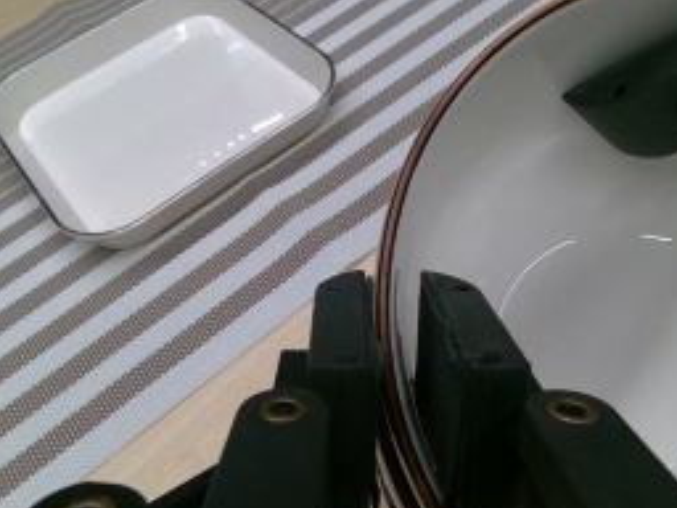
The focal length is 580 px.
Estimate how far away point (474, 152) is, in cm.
11.6
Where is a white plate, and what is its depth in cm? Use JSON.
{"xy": [146, 115], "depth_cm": 30.7}
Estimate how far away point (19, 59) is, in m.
0.356
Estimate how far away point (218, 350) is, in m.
0.227
